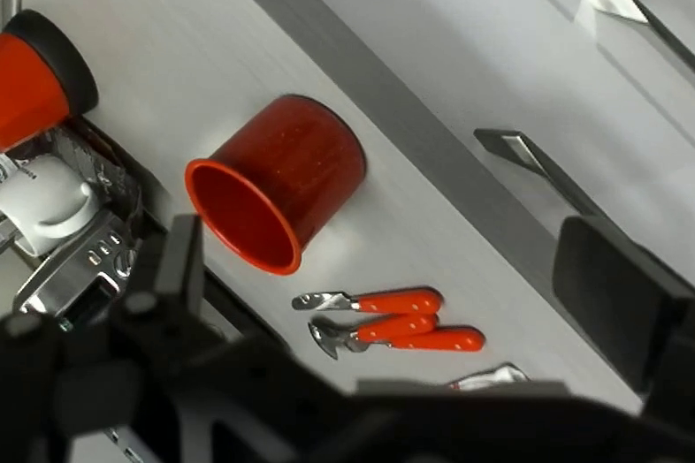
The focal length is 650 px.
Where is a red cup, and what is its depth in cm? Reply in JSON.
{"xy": [287, 171], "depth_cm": 37.7}
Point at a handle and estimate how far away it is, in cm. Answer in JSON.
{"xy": [540, 167], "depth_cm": 43.5}
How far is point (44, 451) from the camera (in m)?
0.08
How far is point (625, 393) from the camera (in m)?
0.40
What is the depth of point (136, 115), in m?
0.61
